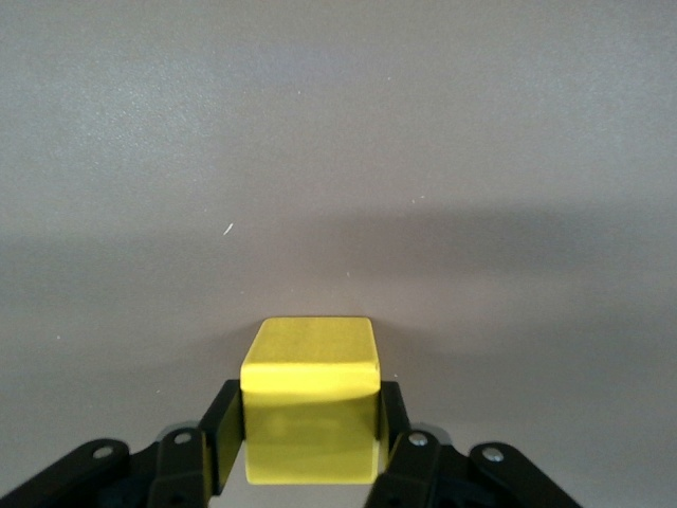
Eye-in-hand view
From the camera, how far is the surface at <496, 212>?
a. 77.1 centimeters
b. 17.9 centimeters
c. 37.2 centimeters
b
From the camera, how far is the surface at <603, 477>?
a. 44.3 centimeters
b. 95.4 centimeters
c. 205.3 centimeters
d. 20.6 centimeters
d
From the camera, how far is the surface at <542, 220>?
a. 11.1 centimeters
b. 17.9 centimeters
b
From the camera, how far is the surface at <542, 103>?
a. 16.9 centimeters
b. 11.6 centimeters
a
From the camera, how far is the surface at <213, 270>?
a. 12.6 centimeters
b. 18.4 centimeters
b
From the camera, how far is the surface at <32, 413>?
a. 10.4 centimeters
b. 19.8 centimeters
b
